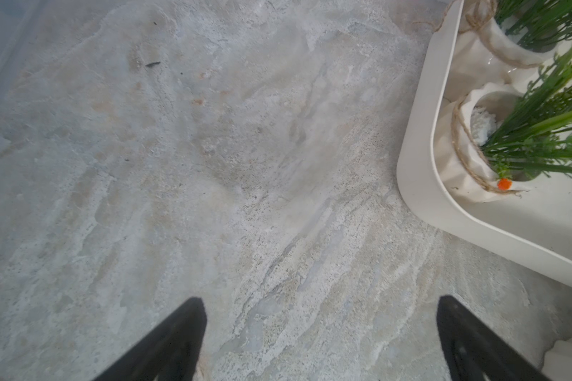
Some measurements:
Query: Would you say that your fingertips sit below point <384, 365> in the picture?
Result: No
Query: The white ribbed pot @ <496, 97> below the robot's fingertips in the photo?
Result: No
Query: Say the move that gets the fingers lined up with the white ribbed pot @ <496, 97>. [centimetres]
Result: Right by 14.3 centimeters; up by 4.9 centimeters
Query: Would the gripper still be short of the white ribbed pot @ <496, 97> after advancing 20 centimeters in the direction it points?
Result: No
